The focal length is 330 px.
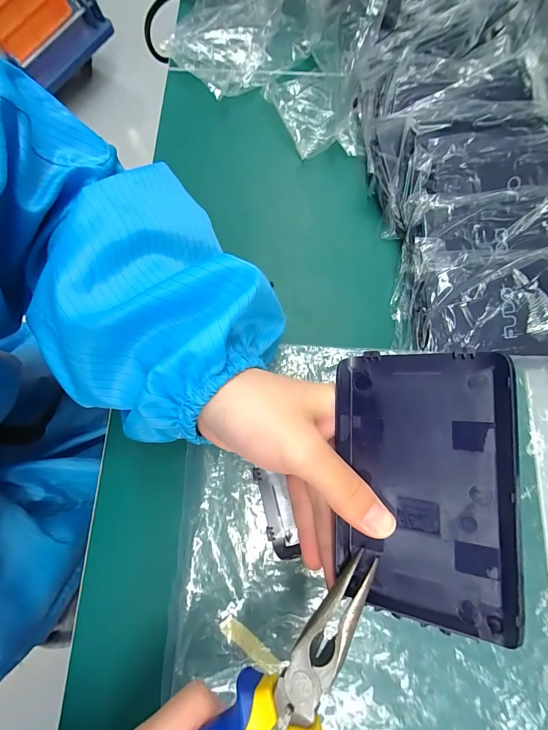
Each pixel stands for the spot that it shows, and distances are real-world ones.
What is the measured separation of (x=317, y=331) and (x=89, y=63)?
62.05 inches

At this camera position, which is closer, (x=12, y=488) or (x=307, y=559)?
(x=307, y=559)

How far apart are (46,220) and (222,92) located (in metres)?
0.198

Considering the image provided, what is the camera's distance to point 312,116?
287 mm

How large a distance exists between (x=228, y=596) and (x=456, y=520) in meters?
0.152

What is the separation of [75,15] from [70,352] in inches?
62.97

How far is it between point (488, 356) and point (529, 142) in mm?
199

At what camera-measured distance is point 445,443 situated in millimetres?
141

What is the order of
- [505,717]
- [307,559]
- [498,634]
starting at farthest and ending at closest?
[505,717]
[307,559]
[498,634]

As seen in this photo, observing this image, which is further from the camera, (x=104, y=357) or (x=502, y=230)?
(x=502, y=230)

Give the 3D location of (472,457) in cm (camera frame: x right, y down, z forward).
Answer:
(8.2, 3.8, 13.6)

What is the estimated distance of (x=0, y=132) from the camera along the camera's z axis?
16.7 centimetres

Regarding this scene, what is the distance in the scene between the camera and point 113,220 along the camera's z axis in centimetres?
18.6

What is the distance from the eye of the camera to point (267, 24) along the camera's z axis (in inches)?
11.39

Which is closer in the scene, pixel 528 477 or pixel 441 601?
pixel 441 601

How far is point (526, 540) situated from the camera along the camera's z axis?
0.215 meters

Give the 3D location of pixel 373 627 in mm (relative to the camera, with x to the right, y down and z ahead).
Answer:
(61, 162, 203)

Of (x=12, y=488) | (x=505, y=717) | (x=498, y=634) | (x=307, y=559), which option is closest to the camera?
(x=498, y=634)

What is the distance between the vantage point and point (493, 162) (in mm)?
228

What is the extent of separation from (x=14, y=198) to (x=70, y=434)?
234 mm

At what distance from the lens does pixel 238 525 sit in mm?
219

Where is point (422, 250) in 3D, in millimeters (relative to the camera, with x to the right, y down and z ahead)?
(106, -81, 233)

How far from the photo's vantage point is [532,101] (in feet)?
0.767
